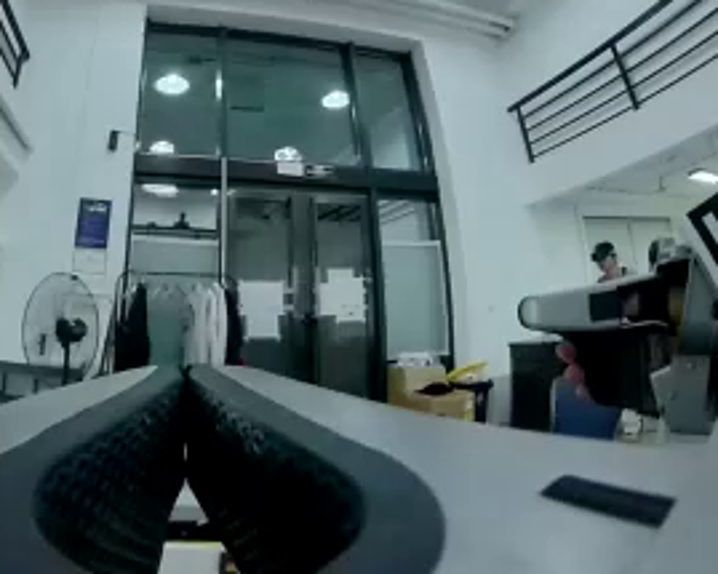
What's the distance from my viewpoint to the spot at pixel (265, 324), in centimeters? Roughly 422 centimeters
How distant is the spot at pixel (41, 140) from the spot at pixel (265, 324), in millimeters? Roughly 2973 millimeters
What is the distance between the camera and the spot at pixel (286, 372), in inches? Roughly 170 inches
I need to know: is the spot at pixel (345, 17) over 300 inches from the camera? No
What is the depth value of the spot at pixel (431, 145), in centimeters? Roughly 557 centimeters
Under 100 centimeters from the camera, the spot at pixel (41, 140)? No
